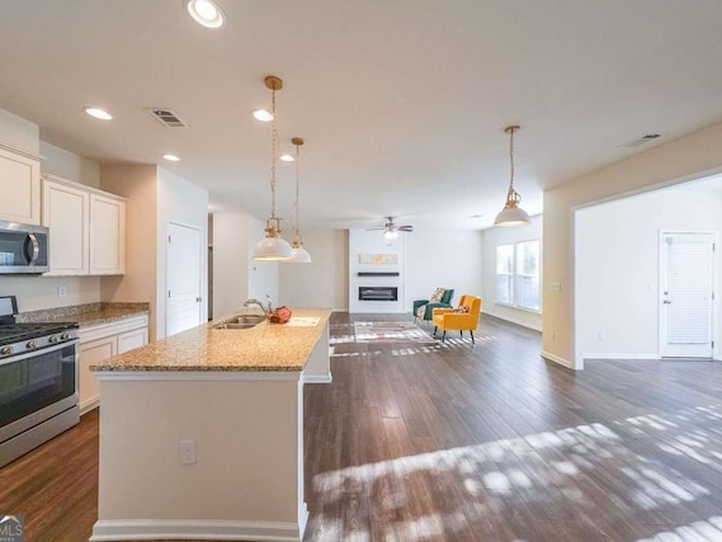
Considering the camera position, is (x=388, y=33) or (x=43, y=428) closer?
(x=388, y=33)

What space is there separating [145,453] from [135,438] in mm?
99

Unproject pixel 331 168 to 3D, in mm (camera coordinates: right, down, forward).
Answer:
(-368, -1279, 4106)

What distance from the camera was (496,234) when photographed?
9.58 meters

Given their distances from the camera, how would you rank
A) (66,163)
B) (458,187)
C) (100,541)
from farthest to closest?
(458,187) > (66,163) > (100,541)

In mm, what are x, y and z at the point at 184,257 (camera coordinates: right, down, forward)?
(-2458, -194, 4512)

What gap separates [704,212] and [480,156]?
4331mm

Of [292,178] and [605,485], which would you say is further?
[292,178]

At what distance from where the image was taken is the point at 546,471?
240 centimetres

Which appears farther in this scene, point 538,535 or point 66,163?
point 66,163

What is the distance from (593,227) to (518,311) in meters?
3.82

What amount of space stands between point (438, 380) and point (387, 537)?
2.68 m

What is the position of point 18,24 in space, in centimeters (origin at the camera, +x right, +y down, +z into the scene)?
(-178, -128, 165)

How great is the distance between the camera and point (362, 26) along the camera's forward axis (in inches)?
67.5

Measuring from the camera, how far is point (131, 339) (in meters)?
3.58

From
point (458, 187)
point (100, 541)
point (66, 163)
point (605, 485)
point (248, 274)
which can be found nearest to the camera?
point (100, 541)

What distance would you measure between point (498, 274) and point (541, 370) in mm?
5242

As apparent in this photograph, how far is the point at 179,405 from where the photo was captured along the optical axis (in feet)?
5.78

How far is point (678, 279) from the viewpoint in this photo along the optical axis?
17.5 ft

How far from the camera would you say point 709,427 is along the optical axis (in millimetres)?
3117

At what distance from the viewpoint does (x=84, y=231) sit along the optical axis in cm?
331

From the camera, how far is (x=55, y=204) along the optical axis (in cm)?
301

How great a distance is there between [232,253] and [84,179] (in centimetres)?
394
